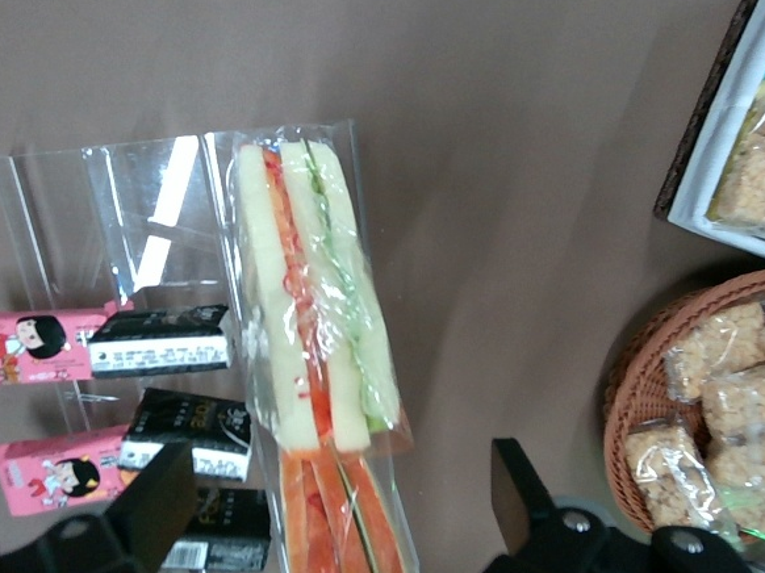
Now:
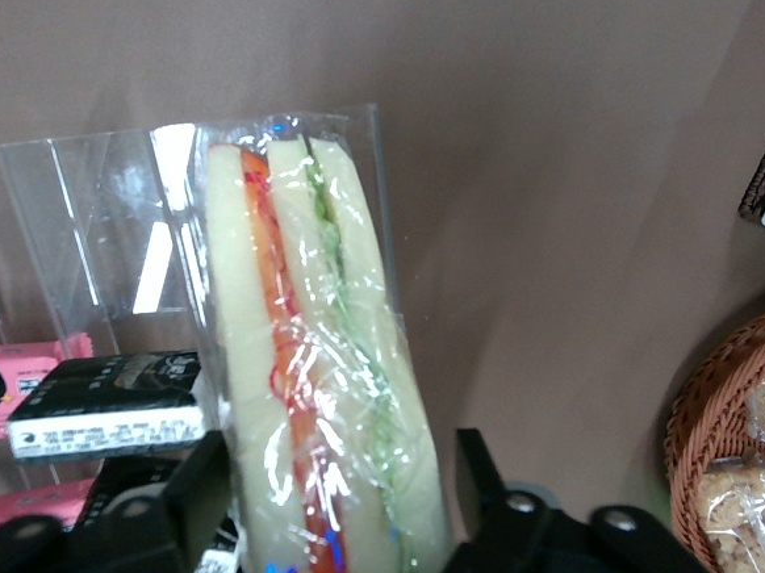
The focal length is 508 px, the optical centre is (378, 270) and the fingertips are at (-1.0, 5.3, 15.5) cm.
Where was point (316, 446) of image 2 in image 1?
[310, 317]
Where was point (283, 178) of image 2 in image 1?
[290, 165]
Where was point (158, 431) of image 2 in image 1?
[194, 354]
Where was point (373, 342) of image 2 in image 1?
[349, 264]
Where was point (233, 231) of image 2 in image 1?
[258, 197]
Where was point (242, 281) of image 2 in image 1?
[265, 226]
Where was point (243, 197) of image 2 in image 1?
[265, 176]
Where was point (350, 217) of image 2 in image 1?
[334, 191]
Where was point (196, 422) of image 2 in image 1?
[222, 348]
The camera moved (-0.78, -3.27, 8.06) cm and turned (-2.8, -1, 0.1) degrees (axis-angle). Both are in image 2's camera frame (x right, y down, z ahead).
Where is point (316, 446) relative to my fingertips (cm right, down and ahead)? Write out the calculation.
Match in image 1: (310, 317)
Lens distortion: small
Corrected for the turn = (310, 317) rotated by (2.8, 1, -0.1) degrees = (319, 292)
Shift in y = 292 - 446 = -154 px
Pixels from centre = 292 - 270 = 22 px
Depth = (focal length * move down - pixels from centre * move ahead) / shift = (508 * (-3.27) - 22 * 8.06) / (-154) = (-1661.16 - 177.32) / (-154) = -1838.48 / (-154) = 11.9 cm
Right of the camera = (x - centre x) * depth / focal length = (316 - 378) * 11.9 / 508 = -1.5 cm
Down from the camera = (y - centre y) * depth / focal length = (446 - 270) * 11.9 / 508 = 4.1 cm
From the fingertips = (right, down, depth) - fingertips = (-1.5, 4.1, 11.9) - (-1.0, 5.3, 15.5) = (-0.5, -1.2, -3.6) cm
Between the fingers? maybe
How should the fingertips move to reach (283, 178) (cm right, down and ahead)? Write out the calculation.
Match in image 1: (290, 165)
Lens distortion: small
Corrected for the turn = (290, 165) rotated by (2.8, 1, -0.1) degrees = (298, 139)
Shift in y = 139 - 178 = -39 px
Pixels from centre = 139 - 270 = -131 px
Depth = (focal length * move down - pixels from centre * move ahead) / shift = (508 * (-3.27) - (-131) * 8.06) / (-39) = (-1661.16 - (-1055.86)) / (-39) = -605.3 / (-39) = 15.5 cm
Right of the camera = (x - centre x) * depth / focal length = (283 - 378) * 15.5 / 508 = -2.9 cm
Down from the camera = (y - centre y) * depth / focal length = (178 - 270) * 15.5 / 508 = -2.8 cm
From the fingertips = (right, down, depth) - fingertips = (-2.9, -2.8, 15.5) - (-1.0, 5.3, 15.5) = (-1.9, -8.1, 0.0) cm
Between the fingers? no
